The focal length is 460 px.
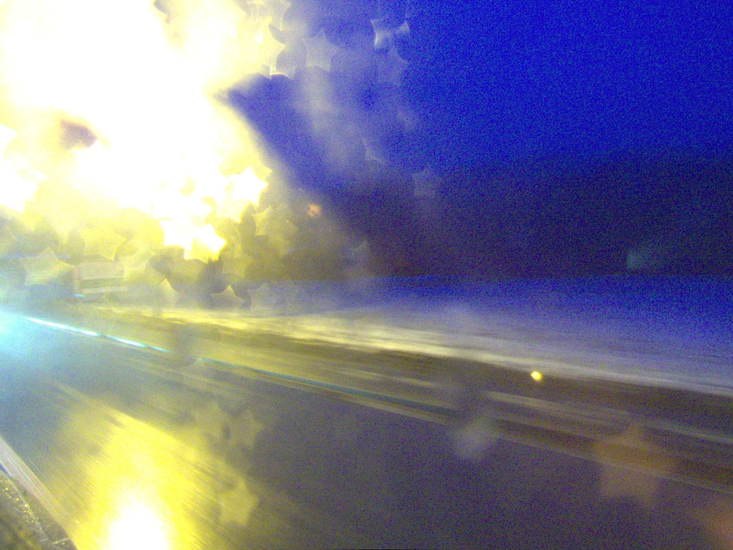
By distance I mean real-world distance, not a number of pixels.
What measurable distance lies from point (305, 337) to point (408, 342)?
2018mm

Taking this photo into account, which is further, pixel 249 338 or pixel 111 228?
pixel 111 228

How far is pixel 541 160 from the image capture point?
1.16 metres

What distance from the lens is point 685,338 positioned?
9397mm

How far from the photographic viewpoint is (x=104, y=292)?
23.9m

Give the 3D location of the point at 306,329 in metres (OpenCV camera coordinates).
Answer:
(-1.50, 1.32, 11.54)

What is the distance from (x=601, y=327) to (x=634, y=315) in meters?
2.86

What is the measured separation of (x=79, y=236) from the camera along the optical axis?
230ft

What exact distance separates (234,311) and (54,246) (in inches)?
2921

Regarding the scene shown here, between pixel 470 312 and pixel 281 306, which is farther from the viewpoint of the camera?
pixel 281 306

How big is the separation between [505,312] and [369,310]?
550 centimetres

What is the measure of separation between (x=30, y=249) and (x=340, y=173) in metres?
90.5

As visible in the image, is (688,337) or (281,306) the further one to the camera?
(281,306)

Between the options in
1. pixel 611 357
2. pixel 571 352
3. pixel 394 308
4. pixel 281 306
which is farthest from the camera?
pixel 281 306

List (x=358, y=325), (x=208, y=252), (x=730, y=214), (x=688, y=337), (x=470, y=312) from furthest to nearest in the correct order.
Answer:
(x=730, y=214), (x=208, y=252), (x=470, y=312), (x=358, y=325), (x=688, y=337)

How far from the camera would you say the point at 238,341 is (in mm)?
9809

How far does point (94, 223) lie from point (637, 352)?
76.0m

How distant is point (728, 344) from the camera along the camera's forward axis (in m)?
8.53

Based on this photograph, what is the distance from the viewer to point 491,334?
10729mm

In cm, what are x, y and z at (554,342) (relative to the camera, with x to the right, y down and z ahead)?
(398, 138, 951)

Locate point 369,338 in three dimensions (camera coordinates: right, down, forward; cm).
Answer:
(8, 133, 990)

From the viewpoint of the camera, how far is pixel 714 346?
8354 mm

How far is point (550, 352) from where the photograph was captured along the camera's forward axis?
7.92 metres
